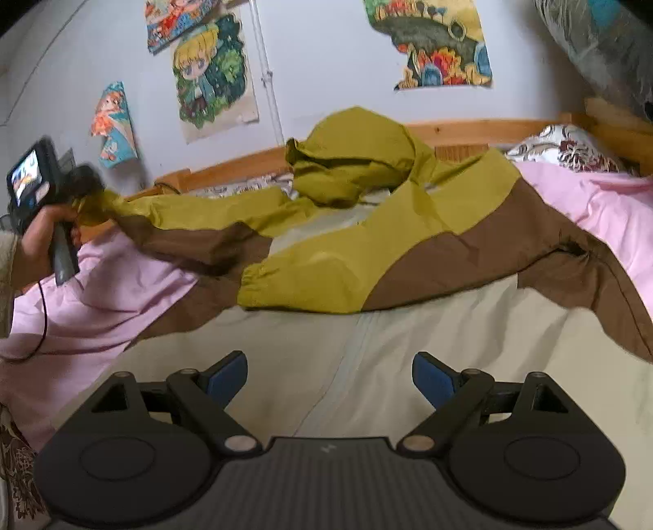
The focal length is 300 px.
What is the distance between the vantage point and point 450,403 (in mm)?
71

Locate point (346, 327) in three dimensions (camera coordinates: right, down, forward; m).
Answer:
(0.017, 0.046, 0.308)

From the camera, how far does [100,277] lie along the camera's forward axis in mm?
388

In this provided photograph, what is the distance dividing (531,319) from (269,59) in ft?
2.585

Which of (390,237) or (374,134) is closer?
(390,237)

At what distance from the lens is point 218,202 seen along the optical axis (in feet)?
1.861

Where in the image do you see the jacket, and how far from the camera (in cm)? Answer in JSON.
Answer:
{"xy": [367, 261], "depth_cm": 36.0}

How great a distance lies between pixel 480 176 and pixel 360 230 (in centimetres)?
22.2

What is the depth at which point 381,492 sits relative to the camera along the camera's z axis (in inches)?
1.67

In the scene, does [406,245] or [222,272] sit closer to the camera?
[406,245]

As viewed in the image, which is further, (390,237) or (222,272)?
(222,272)

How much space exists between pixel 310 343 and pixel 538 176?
1.301 ft

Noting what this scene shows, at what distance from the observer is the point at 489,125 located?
50.0cm

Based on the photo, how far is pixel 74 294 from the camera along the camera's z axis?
350mm

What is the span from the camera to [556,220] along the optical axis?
279mm

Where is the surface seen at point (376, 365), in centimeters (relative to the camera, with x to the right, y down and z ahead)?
(3.9, 7.0, 24.5)

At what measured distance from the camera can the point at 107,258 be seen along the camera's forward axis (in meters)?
0.418

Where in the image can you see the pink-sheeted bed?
[604,212]

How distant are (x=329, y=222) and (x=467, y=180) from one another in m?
0.247
